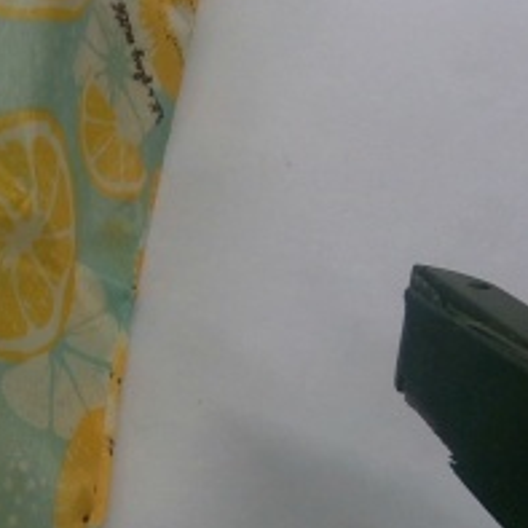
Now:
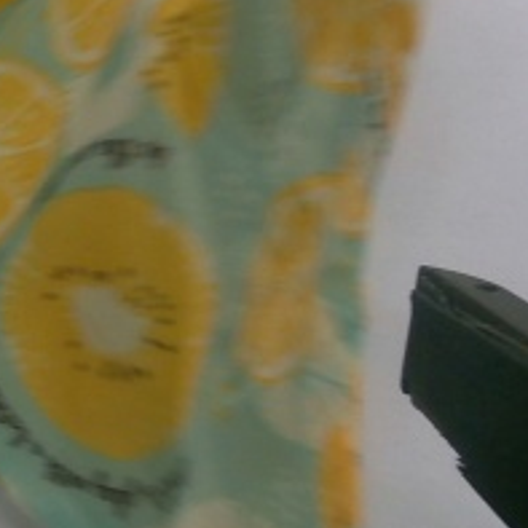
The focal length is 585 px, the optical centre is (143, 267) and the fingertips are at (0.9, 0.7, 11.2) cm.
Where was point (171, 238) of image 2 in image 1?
out of view
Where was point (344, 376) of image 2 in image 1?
[106, 353]
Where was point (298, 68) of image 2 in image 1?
out of view
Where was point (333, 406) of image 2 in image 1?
[89, 386]
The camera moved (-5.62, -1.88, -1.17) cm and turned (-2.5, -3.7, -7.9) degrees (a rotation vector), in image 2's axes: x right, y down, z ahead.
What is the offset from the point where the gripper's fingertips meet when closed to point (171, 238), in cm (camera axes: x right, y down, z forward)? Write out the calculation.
Match in image 1: out of view, so can't triangulate
Depth ≈ 10.9 cm
Right of the camera = (x - centre x) × depth / focal length = (171 - 143) × 10.9 / 585 = 0.5 cm
Down from the camera = (y - centre y) × depth / focal length = (238 - 267) × 10.9 / 585 = -0.5 cm
From the fingertips = (right, down, depth) - fingertips = (0.5, -0.5, 10.9) - (0.9, 0.7, 11.2) = (-0.4, -1.2, -0.3) cm
Would closing now pinch that exact spot? maybe
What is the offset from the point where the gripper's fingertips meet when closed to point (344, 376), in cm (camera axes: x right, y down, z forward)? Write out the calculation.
Match in image 1: (106, 353)
Lens distortion: small
Corrected for the turn = (106, 353) rotated by (2.5, 3.7, 7.9) degrees = (134, 324)
Disparity in x = 134 - 344 = -210 px
Pixels from centre = 134 - 143 = -9 px
Depth = (focal length × move right - pixels from centre × move ahead) / disparity = (585 × (-5.62) - (-9) × (-1.17)) / (-210) = (-3287.7 - 10.53) / (-210) = -3298.23 / (-210) = 15.7 cm
Right of the camera = (x - centre x) × depth / focal length = (344 - 143) × 15.7 / 585 = 5.4 cm
Down from the camera = (y - centre y) × depth / focal length = (376 - 267) × 15.7 / 585 = 2.9 cm
From the fingertips = (right, down, depth) - fingertips = (5.4, 2.9, 15.7) - (0.9, 0.7, 11.2) = (4.5, 2.2, 4.5) cm
Would closing now pinch that exact spot? no
